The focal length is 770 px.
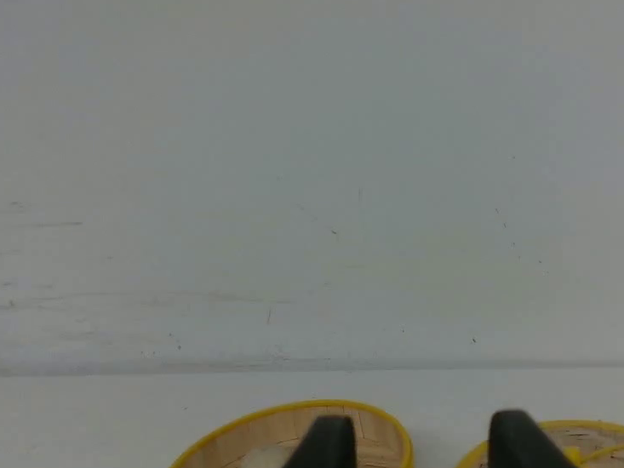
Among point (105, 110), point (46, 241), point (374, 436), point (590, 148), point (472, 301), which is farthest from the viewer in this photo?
point (46, 241)

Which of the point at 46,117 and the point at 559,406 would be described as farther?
the point at 46,117

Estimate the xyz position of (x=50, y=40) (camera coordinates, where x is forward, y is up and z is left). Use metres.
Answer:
(0.961, 0.227, 0.305)

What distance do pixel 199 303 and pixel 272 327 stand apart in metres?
0.103

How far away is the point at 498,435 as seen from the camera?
103 millimetres

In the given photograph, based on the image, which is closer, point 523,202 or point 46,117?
point 523,202

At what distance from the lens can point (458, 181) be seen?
840 mm

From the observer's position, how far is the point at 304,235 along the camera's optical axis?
0.931 meters

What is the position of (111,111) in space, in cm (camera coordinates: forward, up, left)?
(96.5, 14.7, 23.8)

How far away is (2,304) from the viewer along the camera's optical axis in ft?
3.740

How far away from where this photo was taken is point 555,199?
0.808 metres

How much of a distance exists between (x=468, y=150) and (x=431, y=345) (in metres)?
0.247

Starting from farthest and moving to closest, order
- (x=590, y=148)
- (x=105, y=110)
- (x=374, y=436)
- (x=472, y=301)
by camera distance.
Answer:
(x=105, y=110) → (x=472, y=301) → (x=590, y=148) → (x=374, y=436)

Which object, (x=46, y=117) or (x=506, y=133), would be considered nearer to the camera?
(x=506, y=133)

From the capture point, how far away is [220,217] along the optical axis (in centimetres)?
96.4

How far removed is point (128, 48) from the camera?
0.929m

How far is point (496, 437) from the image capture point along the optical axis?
103 mm

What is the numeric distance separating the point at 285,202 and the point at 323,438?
82.4cm

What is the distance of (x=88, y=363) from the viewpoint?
1122mm

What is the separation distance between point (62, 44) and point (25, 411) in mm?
469

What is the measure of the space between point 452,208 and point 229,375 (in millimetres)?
381

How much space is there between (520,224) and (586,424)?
23.5 cm

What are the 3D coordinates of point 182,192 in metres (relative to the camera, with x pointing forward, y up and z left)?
(0.971, 0.050, 0.157)
